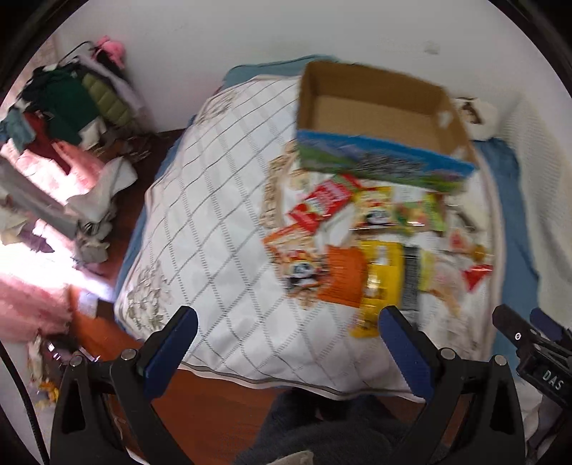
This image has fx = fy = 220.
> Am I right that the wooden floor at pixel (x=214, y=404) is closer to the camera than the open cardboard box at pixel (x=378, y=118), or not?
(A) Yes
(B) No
B
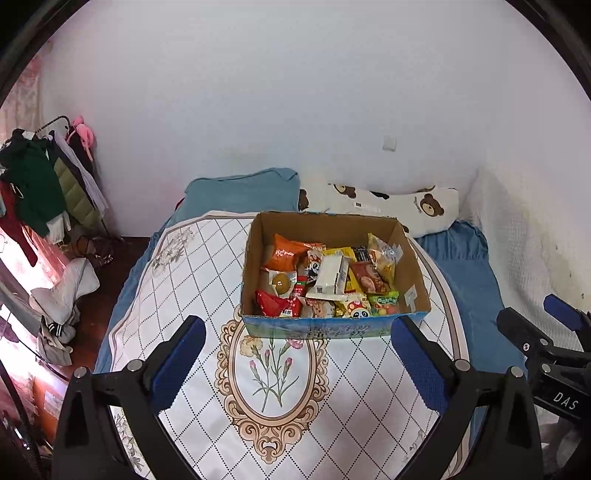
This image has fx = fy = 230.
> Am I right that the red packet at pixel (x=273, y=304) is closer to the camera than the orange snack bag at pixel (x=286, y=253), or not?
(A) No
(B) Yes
B
